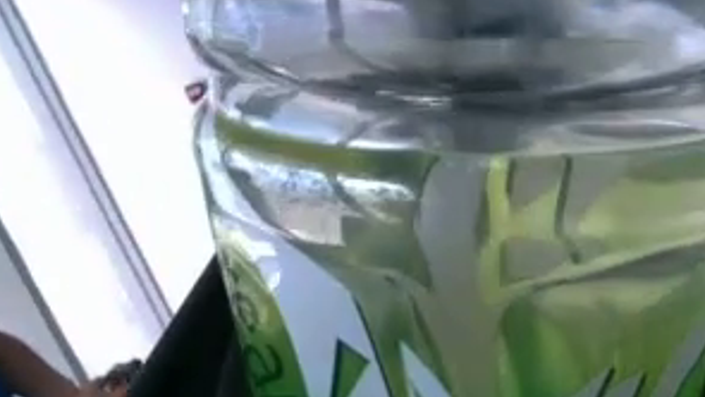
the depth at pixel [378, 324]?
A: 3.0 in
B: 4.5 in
A
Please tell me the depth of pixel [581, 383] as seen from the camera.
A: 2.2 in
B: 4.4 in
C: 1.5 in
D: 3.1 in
D
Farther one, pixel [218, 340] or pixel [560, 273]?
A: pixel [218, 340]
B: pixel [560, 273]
A
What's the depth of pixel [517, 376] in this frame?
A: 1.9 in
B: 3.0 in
B
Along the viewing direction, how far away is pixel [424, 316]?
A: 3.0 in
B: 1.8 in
A
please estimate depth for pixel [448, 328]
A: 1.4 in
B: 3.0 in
B
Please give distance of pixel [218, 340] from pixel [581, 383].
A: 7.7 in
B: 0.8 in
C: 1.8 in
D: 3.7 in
C
